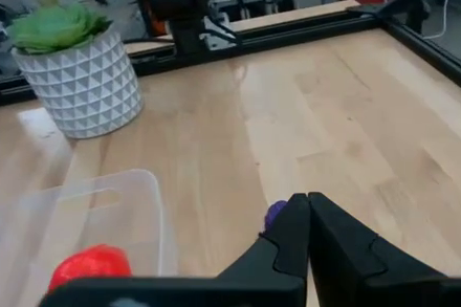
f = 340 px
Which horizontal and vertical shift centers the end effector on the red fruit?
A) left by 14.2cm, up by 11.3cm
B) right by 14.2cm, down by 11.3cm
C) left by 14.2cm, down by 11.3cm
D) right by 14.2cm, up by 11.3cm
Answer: C) left by 14.2cm, down by 11.3cm
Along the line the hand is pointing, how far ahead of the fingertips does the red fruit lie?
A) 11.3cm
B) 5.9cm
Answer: A) 11.3cm
